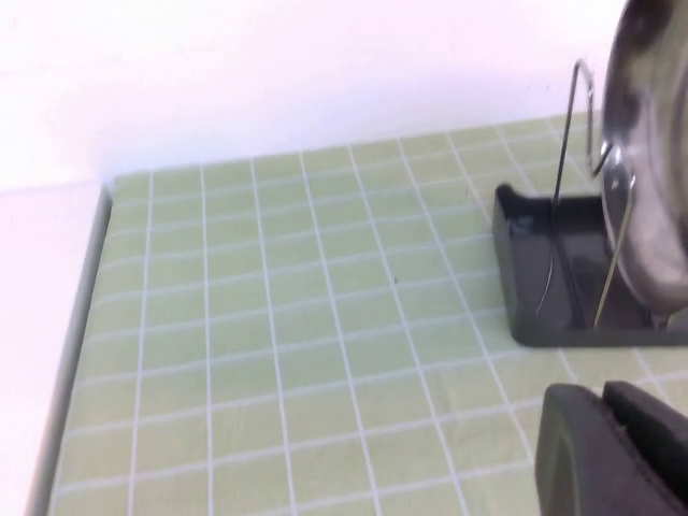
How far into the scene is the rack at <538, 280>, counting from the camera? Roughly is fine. Approx. 50 cm.
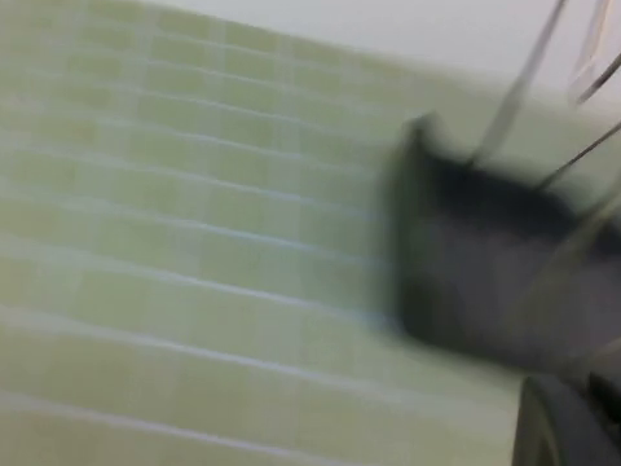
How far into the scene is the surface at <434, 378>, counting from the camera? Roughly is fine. Approx. 35 cm.
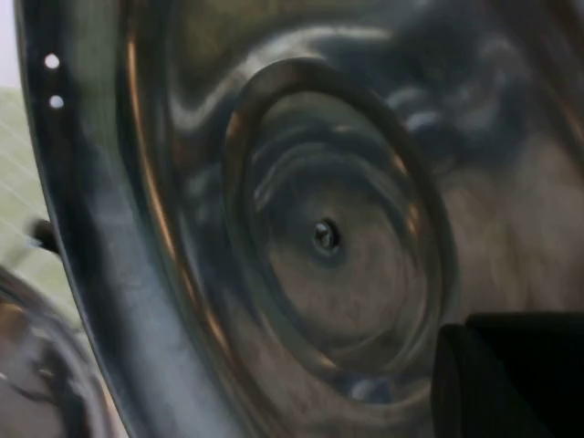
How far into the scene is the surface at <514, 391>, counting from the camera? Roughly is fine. Approx. 8 cm.
